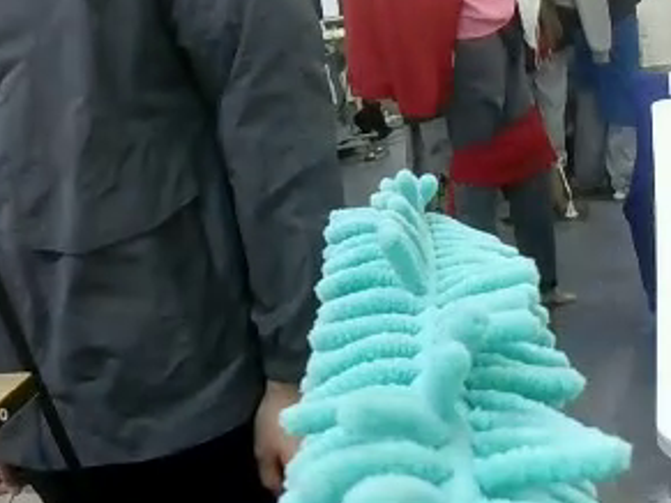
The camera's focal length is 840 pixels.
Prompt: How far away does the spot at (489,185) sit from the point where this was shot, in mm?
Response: About 2489 mm.

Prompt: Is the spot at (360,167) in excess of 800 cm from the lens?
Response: No.

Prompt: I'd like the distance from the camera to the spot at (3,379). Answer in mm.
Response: About 485 mm.

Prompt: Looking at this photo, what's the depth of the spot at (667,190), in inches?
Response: About 40.1 in.

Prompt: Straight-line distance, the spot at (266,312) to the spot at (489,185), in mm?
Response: About 1839 mm.

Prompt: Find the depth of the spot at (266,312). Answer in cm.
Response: About 74.6 cm.

